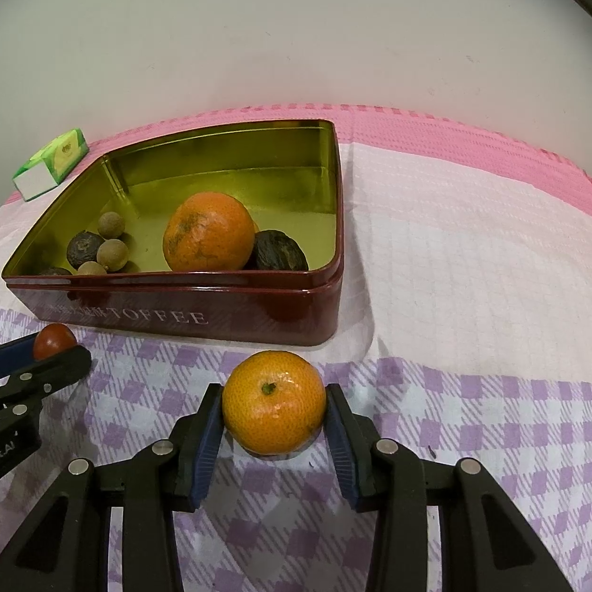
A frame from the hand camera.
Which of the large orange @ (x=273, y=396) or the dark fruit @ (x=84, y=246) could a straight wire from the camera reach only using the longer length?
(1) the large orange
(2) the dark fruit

2

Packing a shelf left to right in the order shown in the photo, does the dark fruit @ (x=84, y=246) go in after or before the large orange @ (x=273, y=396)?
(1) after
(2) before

2

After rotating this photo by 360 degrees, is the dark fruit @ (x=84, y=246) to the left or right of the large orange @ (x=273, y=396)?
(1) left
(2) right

1

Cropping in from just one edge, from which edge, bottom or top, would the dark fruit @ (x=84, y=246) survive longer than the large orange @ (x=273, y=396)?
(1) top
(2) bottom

2

